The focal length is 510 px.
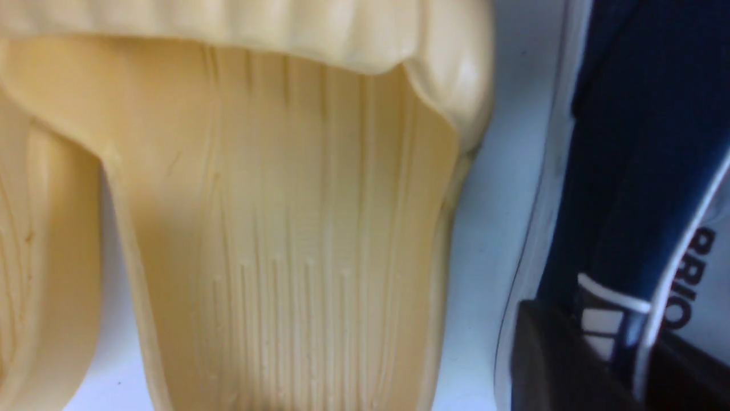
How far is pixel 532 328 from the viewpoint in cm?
10.3

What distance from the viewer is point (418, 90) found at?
0.10m

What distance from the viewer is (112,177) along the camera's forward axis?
0.417 ft

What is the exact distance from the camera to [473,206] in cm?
15.0

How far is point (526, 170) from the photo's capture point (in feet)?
0.48

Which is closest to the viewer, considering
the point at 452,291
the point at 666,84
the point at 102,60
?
the point at 666,84

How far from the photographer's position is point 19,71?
9.9 centimetres

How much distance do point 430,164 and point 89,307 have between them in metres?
0.11

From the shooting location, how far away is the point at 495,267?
153mm

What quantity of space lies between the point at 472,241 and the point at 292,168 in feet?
0.19

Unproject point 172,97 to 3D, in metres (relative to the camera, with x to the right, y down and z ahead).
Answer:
(-0.051, -0.030, 0.136)

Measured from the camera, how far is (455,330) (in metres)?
0.16

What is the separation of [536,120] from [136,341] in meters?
0.14

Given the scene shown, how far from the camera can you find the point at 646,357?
0.308ft

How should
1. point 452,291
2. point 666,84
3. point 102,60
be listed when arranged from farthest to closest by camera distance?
1. point 452,291
2. point 102,60
3. point 666,84

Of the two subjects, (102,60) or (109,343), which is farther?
(109,343)

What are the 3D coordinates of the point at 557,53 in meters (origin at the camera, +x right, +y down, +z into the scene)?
(0.052, -0.043, 0.141)

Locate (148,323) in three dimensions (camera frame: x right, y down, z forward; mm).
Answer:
(-55, 28, 130)

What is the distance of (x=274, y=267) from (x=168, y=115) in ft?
0.16

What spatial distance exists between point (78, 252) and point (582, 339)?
0.13 m

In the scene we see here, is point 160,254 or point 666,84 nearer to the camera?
point 666,84

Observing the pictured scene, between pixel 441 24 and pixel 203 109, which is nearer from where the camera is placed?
pixel 441 24

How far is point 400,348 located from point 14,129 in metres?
0.12
